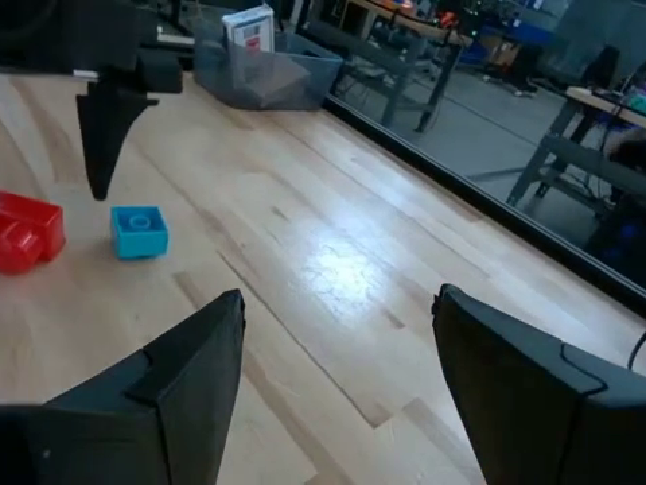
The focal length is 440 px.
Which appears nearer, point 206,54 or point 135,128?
point 135,128

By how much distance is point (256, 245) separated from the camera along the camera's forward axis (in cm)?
35.1

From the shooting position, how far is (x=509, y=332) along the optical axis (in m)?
0.081

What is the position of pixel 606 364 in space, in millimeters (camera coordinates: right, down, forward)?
(44, 19, 69)

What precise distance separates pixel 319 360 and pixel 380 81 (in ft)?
12.104

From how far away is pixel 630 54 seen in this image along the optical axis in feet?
12.989

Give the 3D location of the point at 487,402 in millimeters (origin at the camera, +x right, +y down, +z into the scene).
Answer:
(31, 30, 83)

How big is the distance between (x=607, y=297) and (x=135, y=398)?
52.8 cm

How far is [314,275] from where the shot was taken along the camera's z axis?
1.129 feet

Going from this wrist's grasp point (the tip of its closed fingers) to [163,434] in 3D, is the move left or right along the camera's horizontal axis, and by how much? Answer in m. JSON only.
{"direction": "left", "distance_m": 0.028}

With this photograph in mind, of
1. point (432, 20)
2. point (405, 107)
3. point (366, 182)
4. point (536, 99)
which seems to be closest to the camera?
point (366, 182)

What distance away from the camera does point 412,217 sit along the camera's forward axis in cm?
48.3

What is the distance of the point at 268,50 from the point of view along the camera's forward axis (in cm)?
58.0

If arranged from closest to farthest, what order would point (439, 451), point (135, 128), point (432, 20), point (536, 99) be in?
point (439, 451), point (135, 128), point (432, 20), point (536, 99)

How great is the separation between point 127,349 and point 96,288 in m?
0.051

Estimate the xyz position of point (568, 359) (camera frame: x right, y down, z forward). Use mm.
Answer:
(39, 18, 70)

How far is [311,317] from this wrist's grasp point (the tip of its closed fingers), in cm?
19.9

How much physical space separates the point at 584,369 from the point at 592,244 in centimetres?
278.4

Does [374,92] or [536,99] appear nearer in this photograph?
[374,92]

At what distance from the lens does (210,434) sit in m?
0.079

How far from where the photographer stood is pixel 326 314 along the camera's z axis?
1.025 ft

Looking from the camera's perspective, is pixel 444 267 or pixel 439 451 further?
pixel 444 267

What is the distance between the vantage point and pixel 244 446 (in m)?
0.215

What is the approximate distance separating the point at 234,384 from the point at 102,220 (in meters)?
0.267

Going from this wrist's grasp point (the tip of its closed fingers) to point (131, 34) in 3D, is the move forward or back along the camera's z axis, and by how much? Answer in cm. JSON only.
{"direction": "forward", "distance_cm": 10.1}

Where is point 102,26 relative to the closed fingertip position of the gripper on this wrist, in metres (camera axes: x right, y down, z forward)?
(-0.109, -0.119, 0.089)

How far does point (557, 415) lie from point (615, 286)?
0.493 metres
